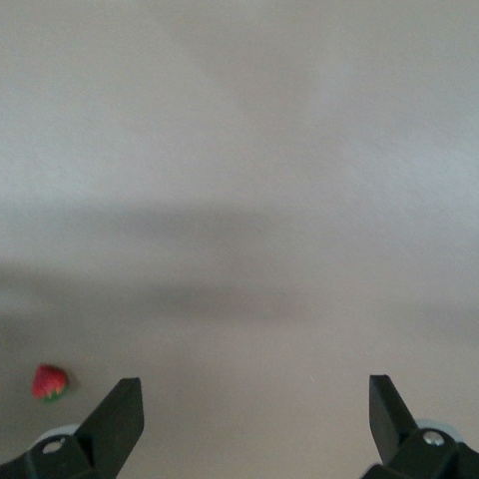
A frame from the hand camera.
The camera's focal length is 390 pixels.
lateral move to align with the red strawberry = 23 cm to the left
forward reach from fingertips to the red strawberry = 23 cm
